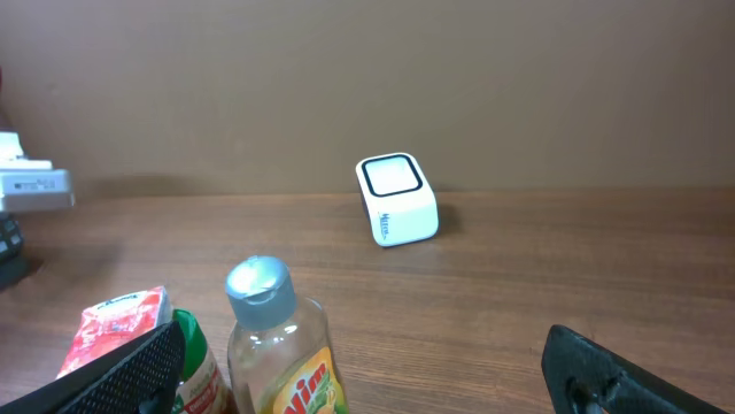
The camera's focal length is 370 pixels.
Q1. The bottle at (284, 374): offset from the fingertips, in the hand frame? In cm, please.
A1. 4.0cm to the left; 8.3cm down; 6.2cm forward

